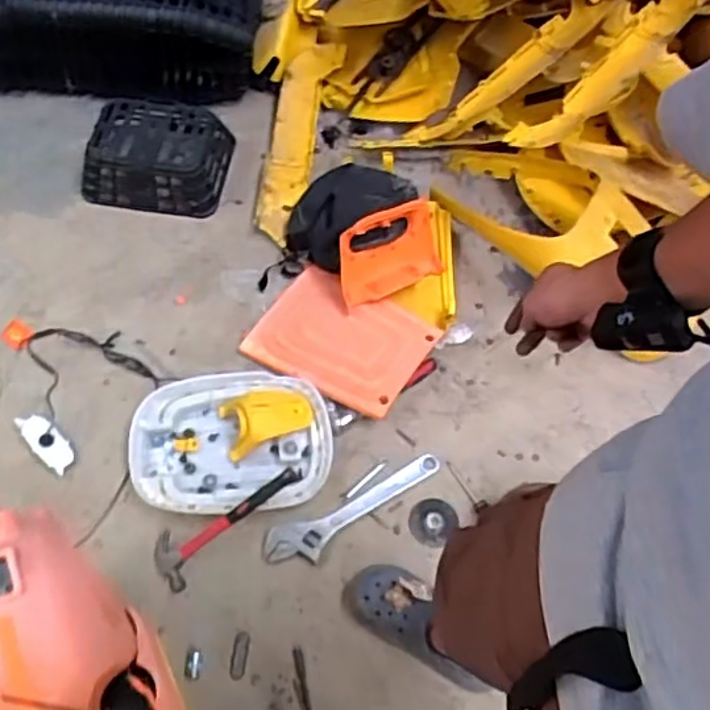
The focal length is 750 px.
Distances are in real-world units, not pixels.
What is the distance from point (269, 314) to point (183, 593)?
0.536 meters

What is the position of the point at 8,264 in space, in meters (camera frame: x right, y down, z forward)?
(-0.727, -0.191, 1.557)

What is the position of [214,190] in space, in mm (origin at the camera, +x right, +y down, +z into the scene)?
(-313, -365, 1651)

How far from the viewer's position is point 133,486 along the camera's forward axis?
4.274 ft

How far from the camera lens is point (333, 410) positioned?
1.399m

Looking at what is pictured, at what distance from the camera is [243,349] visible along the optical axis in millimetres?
1470

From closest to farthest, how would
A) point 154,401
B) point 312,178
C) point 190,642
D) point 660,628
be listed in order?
1. point 660,628
2. point 190,642
3. point 154,401
4. point 312,178

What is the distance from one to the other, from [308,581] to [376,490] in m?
0.197

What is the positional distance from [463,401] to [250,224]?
601 mm

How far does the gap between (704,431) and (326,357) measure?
102.9cm

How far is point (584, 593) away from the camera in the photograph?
483 mm

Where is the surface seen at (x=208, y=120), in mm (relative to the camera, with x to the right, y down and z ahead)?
(-335, -538, 1704)

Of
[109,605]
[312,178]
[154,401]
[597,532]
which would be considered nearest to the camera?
[597,532]

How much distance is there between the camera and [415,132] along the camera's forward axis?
1737 millimetres

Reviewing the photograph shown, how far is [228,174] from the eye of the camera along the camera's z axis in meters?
1.716

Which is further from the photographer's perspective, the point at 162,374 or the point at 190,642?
the point at 162,374

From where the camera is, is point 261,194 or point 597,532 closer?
point 597,532

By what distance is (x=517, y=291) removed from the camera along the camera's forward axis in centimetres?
159.1

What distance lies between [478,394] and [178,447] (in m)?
0.577

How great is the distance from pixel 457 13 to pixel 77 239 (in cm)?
100.3

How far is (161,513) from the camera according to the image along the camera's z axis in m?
1.302

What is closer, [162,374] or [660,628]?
[660,628]

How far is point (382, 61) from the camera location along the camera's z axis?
188.0 centimetres
